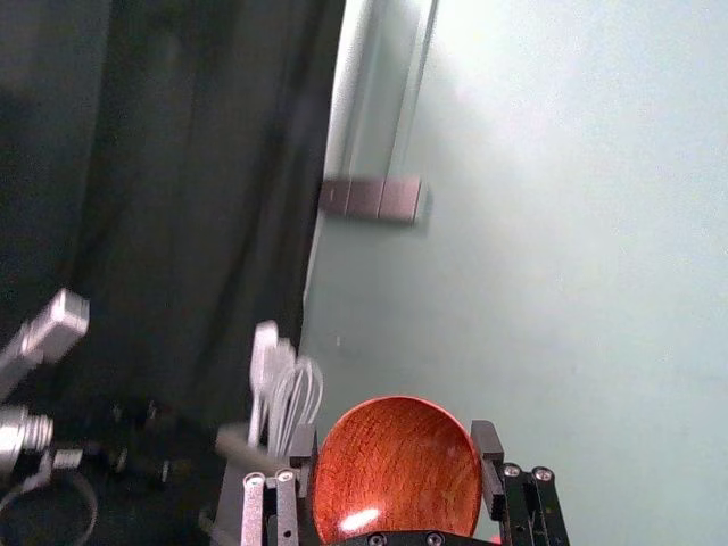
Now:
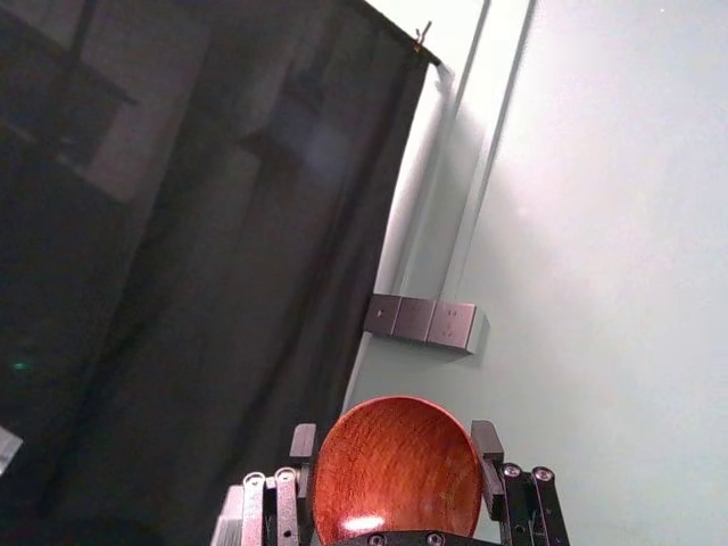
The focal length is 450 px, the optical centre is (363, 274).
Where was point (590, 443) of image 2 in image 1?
[517, 286]
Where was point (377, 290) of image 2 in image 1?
[327, 169]
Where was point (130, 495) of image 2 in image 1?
[126, 376]
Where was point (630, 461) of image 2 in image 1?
[546, 295]
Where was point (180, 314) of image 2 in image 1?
[142, 209]
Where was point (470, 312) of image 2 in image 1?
[415, 188]
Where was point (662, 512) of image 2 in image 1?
[567, 328]
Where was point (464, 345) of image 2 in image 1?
[412, 218]
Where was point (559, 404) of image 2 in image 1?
[492, 258]
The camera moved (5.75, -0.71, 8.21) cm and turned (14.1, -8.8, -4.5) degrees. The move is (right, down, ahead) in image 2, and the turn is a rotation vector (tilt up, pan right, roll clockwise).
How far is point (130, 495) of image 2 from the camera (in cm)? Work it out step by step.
Match in image 1: (126, 376)
Lens distortion: small
Corrected for the turn = (126, 376) rotated by (-14.1, 8.8, 4.5) degrees = (182, 473)
Shift in x = 182 − 130 = 52 px
Pixels from centre = 182 − 363 = -181 px
Depth = (focal length × move right − pixels from centre × move ahead) ÷ shift = (450 × 5.75 − (-181) × 8.21) ÷ 52 = (2587.5 − (-1486.01)) ÷ 52 = 4073.51 ÷ 52 = 78.3 cm
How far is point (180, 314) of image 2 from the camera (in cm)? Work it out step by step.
Match in image 1: (142, 209)
Lens distortion: small
Corrected for the turn = (142, 209) rotated by (-14.1, 8.8, 4.5) degrees = (225, 308)
Shift in x = 225 − 180 = 45 px
Pixels from centre = 225 − 363 = -138 px
Depth = (focal length × move right − pixels from centre × move ahead) ÷ shift = (450 × 5.75 − (-138) × 8.21) ÷ 45 = (2587.5 − (-1132.98)) ÷ 45 = 3720.48 ÷ 45 = 82.7 cm
